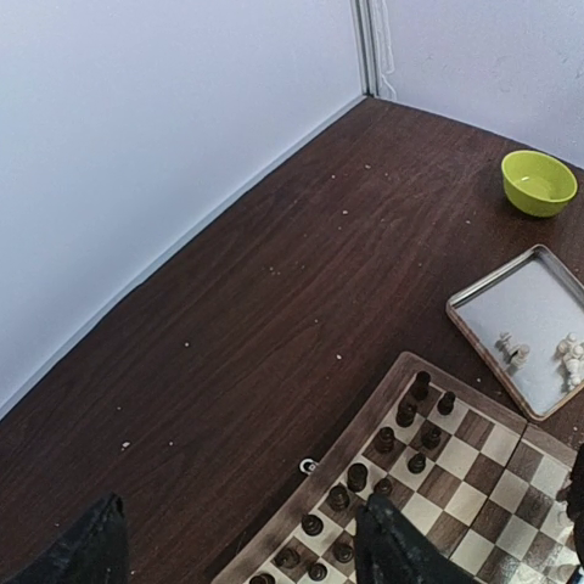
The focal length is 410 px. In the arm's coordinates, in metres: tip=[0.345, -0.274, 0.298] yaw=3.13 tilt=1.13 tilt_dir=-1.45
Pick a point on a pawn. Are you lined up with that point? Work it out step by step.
Pawn: at (447, 402)
Where the gripper would land if lowered vertically: (324, 562)
Gap right in the image ≈ 0.123 m
Gap up in the image ≈ 0.122 m
Image right, in the arm's axes = (cos(yaw), sin(yaw)) = (cos(3.13), sin(3.13)) = (-1.000, 0.012)
Image up, in the arm's axes = (-sin(yaw), cos(yaw)) = (-0.012, -1.000)
Move = gap right * image right + gap up * image up = 0.123 * (-1.000, 0.012) + 0.122 * (-0.012, -1.000) = (-0.124, -0.121) m
New position = tip + move = (0.345, -0.274) + (-0.124, -0.121) = (0.221, -0.395) m
Distance to move = sqrt((-0.124)^2 + (-0.121)^2) = 0.173 m
Lined up (within 0.02 m)? 0.173 >= 0.02, so no
